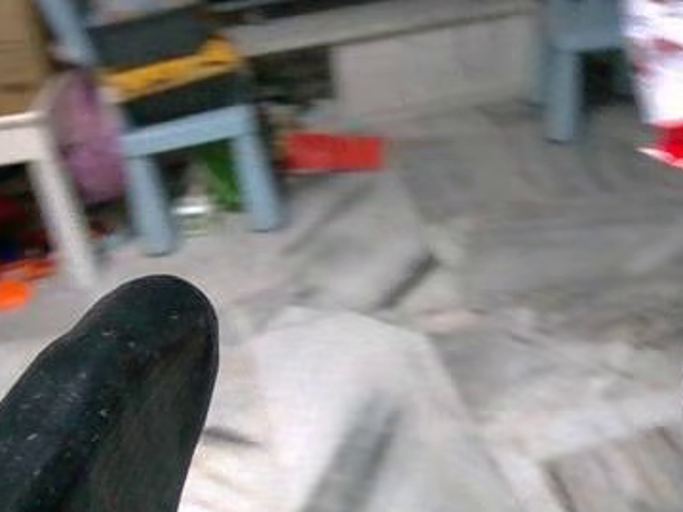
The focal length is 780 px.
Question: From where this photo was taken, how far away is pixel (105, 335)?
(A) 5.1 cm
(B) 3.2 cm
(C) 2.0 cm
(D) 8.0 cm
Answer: (D) 8.0 cm

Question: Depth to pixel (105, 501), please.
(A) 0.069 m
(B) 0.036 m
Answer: (A) 0.069 m

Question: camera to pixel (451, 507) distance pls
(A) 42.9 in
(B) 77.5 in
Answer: (A) 42.9 in

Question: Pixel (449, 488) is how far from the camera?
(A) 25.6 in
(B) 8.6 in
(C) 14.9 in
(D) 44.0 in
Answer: (D) 44.0 in

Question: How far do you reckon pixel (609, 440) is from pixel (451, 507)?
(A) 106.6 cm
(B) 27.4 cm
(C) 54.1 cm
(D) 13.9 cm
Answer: (B) 27.4 cm

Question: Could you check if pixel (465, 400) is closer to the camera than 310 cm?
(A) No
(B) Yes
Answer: (B) Yes

